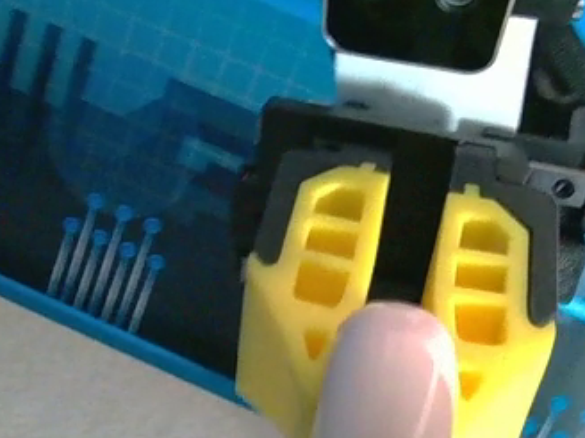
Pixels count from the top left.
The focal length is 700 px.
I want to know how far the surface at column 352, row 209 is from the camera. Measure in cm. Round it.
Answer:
16
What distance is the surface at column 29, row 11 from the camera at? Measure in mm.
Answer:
791
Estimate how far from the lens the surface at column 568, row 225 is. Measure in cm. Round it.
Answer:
19
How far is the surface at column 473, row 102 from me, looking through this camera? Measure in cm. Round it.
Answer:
19
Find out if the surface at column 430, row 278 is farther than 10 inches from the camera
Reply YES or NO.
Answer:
NO
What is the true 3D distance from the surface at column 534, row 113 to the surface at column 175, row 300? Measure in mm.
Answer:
613
